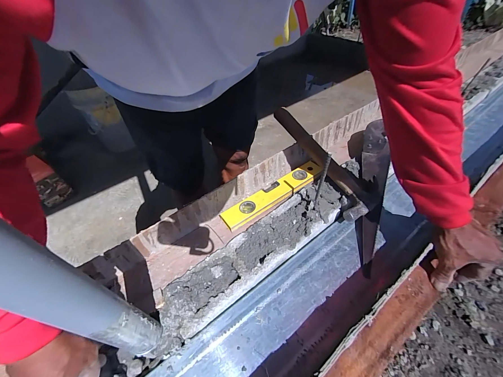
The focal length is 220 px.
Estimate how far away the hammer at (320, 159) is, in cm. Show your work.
Opposite edges: (282, 107), (358, 217)
Actual size parallel to the image plane ≈ 33.8 cm
Size in the image = sqrt((358 - 282)^2 + (217 - 107)^2) = 134 px
Depth = focal length * actual size / size in the image = 220 * 33.8 / 134 = 55.5 cm
